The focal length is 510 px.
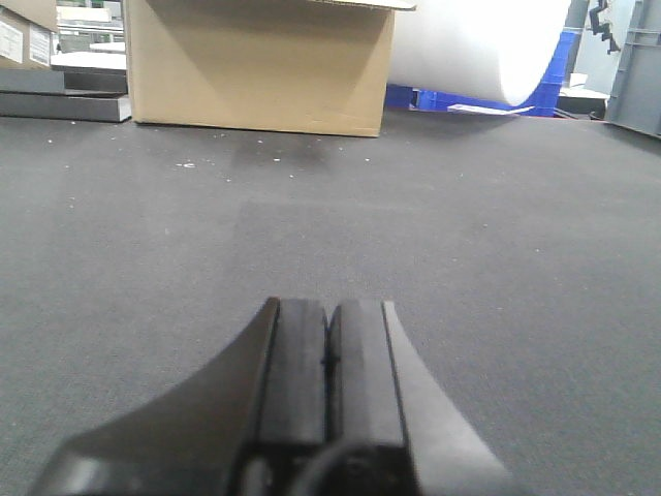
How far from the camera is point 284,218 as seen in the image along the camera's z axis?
21.37 inches

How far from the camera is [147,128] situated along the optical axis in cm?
86.3

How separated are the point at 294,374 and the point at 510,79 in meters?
1.104

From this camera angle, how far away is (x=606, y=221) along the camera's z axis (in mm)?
613

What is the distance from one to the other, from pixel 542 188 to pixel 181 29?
0.603 meters

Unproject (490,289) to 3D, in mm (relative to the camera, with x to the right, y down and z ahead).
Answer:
(145, 55, 434)

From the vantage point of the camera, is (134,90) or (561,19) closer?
(134,90)

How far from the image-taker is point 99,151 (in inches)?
28.39

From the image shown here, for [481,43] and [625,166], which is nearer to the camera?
[625,166]

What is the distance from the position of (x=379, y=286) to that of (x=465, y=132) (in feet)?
2.293

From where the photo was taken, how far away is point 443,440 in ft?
0.230

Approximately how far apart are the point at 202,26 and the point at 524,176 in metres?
0.555

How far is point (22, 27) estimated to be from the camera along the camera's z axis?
93.9 cm

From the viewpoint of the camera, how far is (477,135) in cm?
102.0

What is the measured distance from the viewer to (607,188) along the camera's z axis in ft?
2.442

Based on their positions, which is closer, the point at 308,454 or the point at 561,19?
the point at 308,454

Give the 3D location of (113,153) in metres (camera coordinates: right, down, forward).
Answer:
(-0.286, -0.100, 0.715)

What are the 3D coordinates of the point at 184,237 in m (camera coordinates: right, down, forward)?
(-0.126, 0.011, 0.481)

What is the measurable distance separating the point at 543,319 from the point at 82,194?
47.2cm

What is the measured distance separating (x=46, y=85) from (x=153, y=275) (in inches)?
24.42

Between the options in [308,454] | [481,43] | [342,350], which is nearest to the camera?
[308,454]

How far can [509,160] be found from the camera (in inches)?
33.58

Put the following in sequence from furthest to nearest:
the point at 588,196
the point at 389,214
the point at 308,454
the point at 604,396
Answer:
the point at 588,196
the point at 389,214
the point at 604,396
the point at 308,454
